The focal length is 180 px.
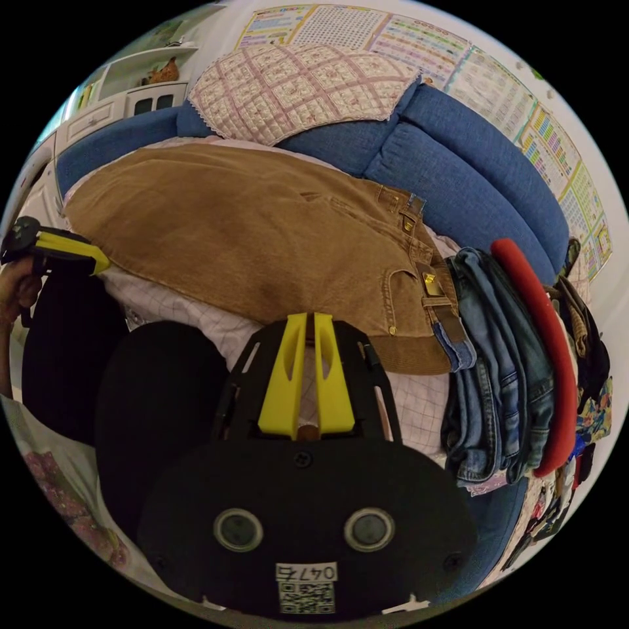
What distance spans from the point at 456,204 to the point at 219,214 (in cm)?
116.7

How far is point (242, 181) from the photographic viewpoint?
0.482m

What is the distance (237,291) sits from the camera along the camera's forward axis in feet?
1.051

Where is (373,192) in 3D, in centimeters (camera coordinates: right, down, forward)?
(29.9, -67.4, 81.3)

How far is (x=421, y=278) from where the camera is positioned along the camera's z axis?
0.527 metres

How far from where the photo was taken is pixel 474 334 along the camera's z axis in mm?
394

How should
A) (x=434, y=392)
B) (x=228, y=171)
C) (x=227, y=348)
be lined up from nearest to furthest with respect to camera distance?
(x=227, y=348) < (x=434, y=392) < (x=228, y=171)

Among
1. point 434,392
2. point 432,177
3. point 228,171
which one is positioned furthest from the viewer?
point 432,177

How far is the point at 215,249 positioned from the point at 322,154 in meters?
1.023

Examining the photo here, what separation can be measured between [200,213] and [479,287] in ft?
2.646

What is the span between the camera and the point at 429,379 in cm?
39.7

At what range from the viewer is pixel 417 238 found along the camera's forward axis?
0.724m

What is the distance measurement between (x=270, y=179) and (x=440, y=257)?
732mm

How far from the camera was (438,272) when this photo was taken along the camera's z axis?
0.561m

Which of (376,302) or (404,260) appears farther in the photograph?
(404,260)

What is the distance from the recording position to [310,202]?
51.5cm

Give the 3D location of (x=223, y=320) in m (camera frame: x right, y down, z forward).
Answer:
(-0.170, 0.000, 0.311)

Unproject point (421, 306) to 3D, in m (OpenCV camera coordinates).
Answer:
(0.291, -0.036, 0.461)

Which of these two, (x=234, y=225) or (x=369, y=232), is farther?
(x=369, y=232)

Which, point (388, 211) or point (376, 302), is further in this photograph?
point (388, 211)

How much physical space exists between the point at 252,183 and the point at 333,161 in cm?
71.5

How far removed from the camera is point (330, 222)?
0.499 meters

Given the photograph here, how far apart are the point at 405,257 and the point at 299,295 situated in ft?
1.378
